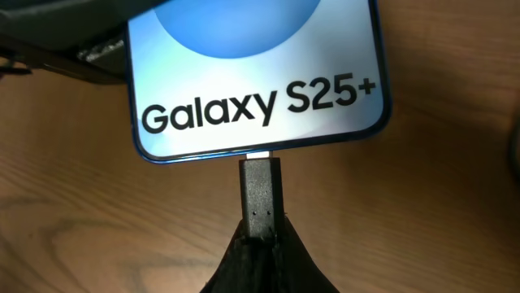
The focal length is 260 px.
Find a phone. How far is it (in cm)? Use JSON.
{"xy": [257, 72], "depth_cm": 7.6}
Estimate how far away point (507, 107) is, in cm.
24.5
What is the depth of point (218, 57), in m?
0.077
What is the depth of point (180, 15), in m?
0.080
